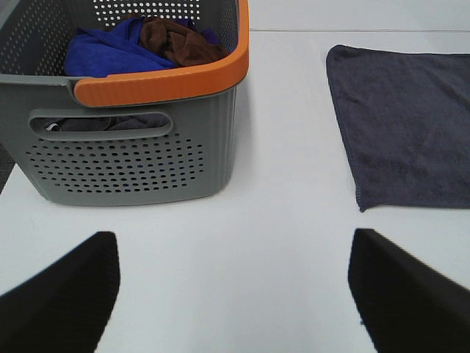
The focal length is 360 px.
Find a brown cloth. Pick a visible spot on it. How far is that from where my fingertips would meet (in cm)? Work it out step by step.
Where the fingertips would meet: pixel (233, 255), depth ≈ 12.1 cm
Brown cloth: pixel (180, 40), depth ≈ 54.2 cm
Forward = object depth − fingertip depth = 54.2 − 12.1 = 42.1 cm
Right of the fingertips ≈ -7.9 cm
Down from the fingertips ≈ -21.0 cm
Straight-line distance = √(forward² + right² + down²) = √(42.1² + (-7.9)² + (-21.0)²) = 47.7 cm
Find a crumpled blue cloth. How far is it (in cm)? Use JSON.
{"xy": [103, 51], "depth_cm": 51.9}
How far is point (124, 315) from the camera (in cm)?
35.0
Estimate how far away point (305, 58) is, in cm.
64.5
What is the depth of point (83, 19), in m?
0.60
